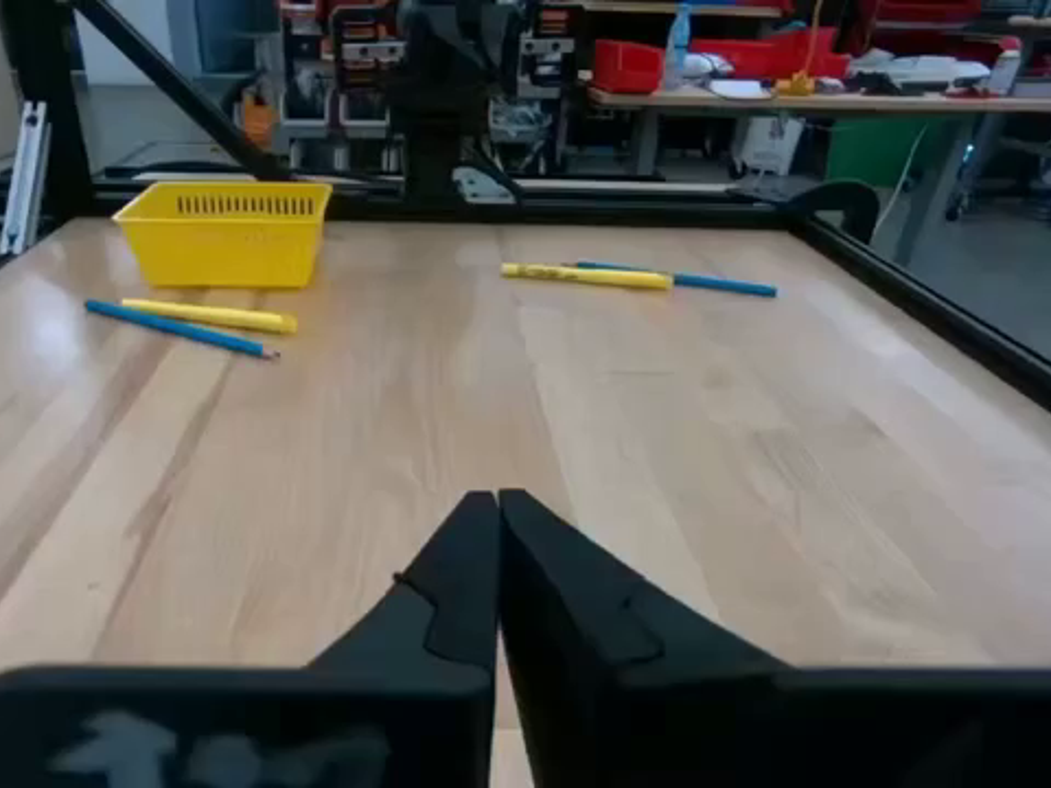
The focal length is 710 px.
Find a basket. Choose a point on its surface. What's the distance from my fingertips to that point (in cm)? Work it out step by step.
Where the fingertips would meet: pixel (493, 515), depth ≈ 10.9 cm
Basket: pixel (217, 233), depth ≈ 51.7 cm
Forward = object depth - fingertip depth = 51.7 - 10.9 = 40.8 cm
Right of the fingertips ≈ -16.3 cm
Down from the fingertips ≈ -13.8 cm
Total distance = sqrt(forward^2 + right^2 + down^2) = sqrt(40.8^2 + (-16.3)^2 + (-13.8)^2) = 46.1 cm
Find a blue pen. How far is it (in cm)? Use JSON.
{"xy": [110, 309], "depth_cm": 49.8}
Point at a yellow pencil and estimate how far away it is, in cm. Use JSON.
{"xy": [217, 316], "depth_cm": 48.8}
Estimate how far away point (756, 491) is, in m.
0.342
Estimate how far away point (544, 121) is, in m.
2.258
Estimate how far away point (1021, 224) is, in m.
3.795
